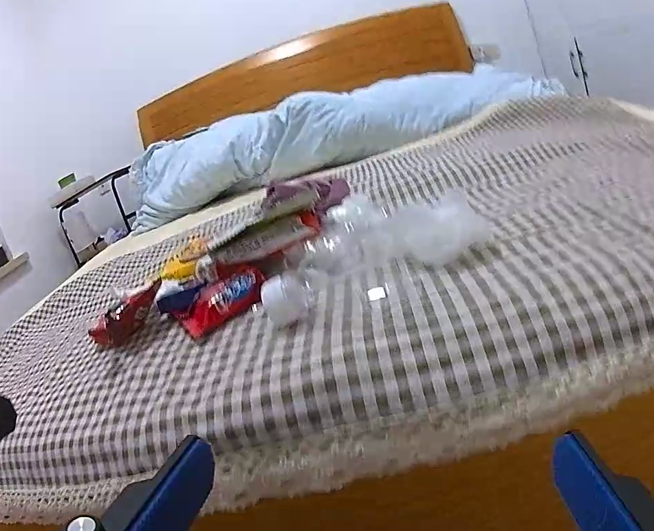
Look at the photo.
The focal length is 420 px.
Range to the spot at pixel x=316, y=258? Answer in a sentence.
It's 1.2 ft away.
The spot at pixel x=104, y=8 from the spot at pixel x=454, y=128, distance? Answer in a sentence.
My estimate is 7.6 ft.
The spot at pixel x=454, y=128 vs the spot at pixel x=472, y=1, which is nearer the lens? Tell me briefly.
The spot at pixel x=454, y=128, by the look of it.
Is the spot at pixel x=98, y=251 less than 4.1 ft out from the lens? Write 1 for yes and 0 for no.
0
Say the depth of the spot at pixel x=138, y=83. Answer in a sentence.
That's 7.0 ft.
